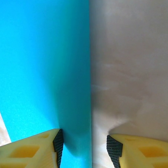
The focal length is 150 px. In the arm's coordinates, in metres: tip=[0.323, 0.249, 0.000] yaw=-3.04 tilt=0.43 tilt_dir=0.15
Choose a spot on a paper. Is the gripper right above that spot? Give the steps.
Paper: at (36, 63)
Going straight down, the gripper lands at: (89, 135)
Error right in the image ≈ -0.030 m
Error up in the image ≈ 0.046 m
Image right, in the arm's axes = (cos(yaw), sin(yaw)) = (cos(-3.04), sin(-3.04)) = (-0.995, -0.101)
Image up, in the arm's axes = (-sin(yaw), cos(yaw)) = (0.101, -0.995)
Move = error right × image right + error up × image up = -0.030 × (-0.995, -0.101) + 0.046 × (0.101, -0.995) = (0.034, -0.043) m
New position = tip + move = (0.323, 0.249) + (0.034, -0.043) = (0.357, 0.206) m
Distance to move = √(0.034² + (-0.043)²) = 0.055 m
Lined up (within 0.02 m)? 0.055 ≥ 0.02, so no
